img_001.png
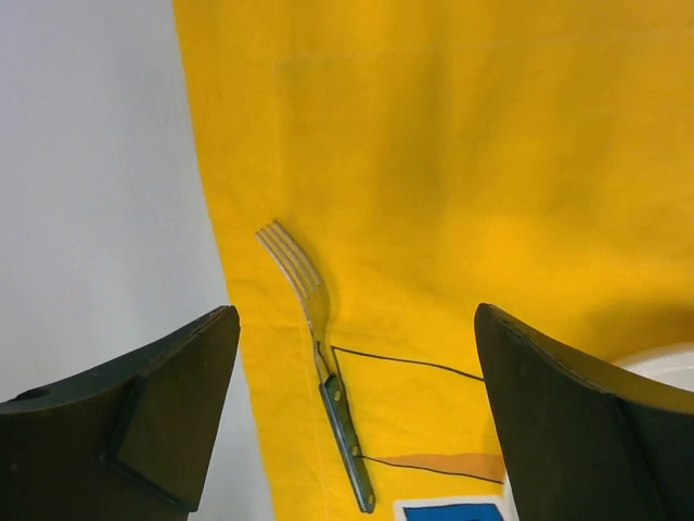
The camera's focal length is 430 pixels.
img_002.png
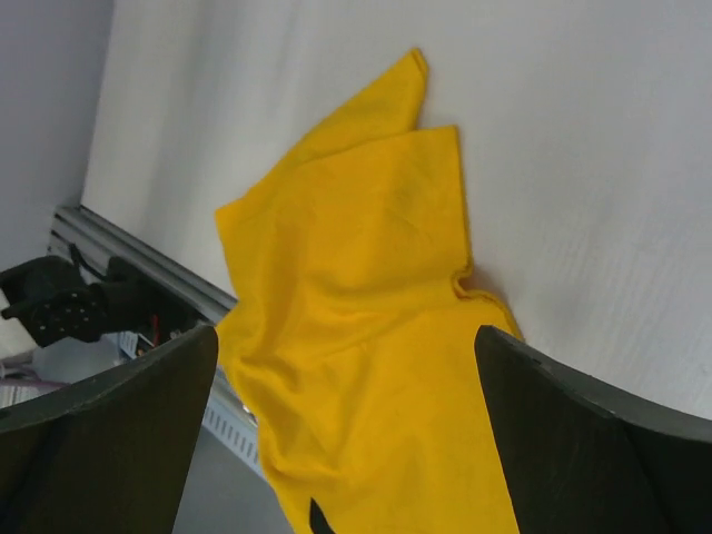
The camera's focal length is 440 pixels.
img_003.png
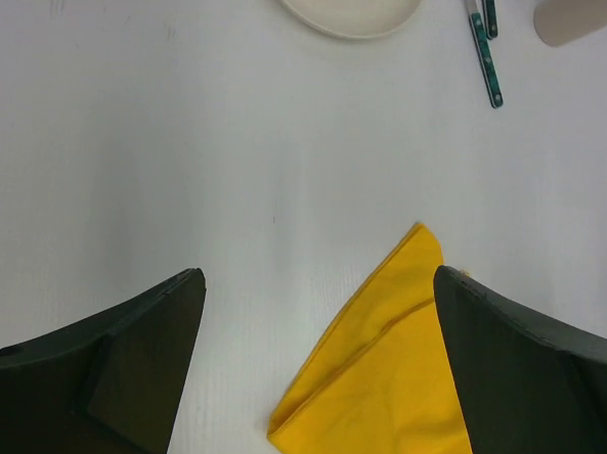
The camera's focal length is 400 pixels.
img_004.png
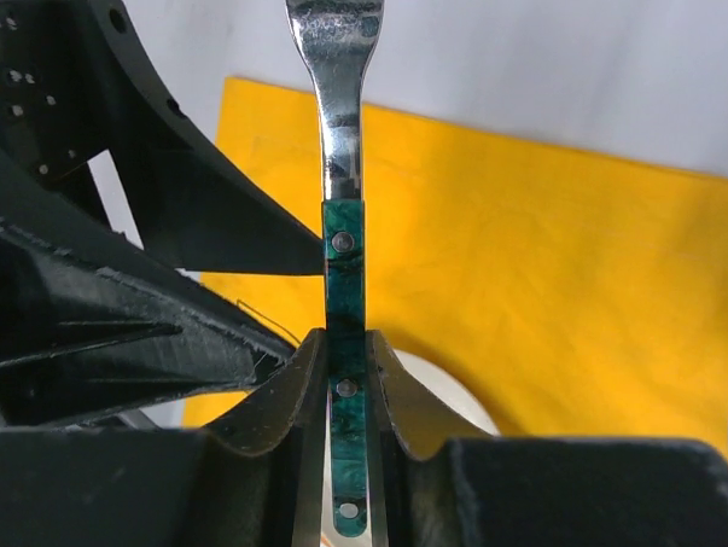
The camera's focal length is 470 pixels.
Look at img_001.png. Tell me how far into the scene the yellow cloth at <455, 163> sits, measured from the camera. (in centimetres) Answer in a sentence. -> It's roughly 19 cm from the lens.
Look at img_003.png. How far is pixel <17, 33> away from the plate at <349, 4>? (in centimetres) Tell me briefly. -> Just about 31 cm.
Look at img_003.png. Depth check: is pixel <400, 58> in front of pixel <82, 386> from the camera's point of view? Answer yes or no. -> no
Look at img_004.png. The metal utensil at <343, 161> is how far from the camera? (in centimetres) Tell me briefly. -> Roughly 13 cm from the viewpoint.
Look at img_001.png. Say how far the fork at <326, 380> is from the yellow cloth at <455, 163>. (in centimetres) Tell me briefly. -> Estimated: 14 cm.
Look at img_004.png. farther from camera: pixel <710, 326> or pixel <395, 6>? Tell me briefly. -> Pixel <395, 6>, by depth.
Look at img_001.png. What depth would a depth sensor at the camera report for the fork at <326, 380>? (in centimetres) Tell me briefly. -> Somewhere near 25 cm.
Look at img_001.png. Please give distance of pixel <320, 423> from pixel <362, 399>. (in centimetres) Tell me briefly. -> Estimated: 4 cm.
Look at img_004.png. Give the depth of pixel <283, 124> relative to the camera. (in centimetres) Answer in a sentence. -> The camera is 40 cm from pixel <283, 124>.
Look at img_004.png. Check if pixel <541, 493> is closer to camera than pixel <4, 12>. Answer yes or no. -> yes
